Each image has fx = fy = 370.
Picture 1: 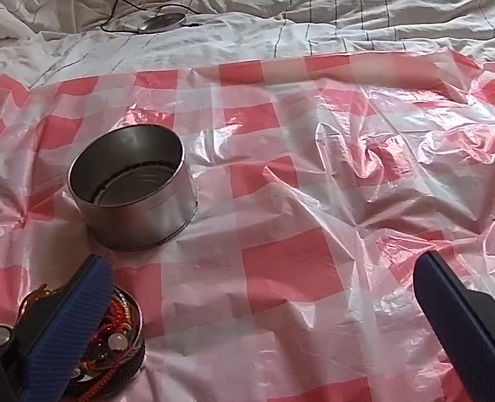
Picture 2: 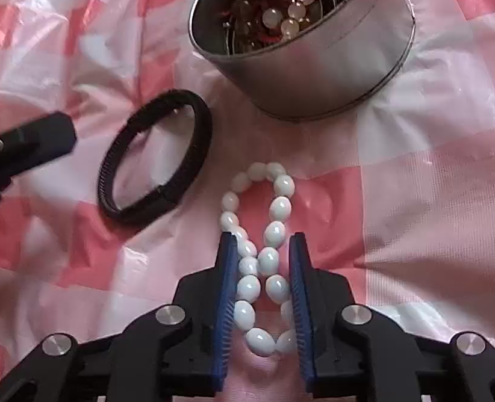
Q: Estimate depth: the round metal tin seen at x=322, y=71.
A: approx. 5.0 inches
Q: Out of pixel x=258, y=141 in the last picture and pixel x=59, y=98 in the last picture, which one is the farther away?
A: pixel x=59, y=98 in the last picture
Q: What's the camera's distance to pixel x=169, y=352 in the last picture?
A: approx. 3.0 inches
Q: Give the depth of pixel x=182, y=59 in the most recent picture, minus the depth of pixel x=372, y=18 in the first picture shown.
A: -17.1 inches
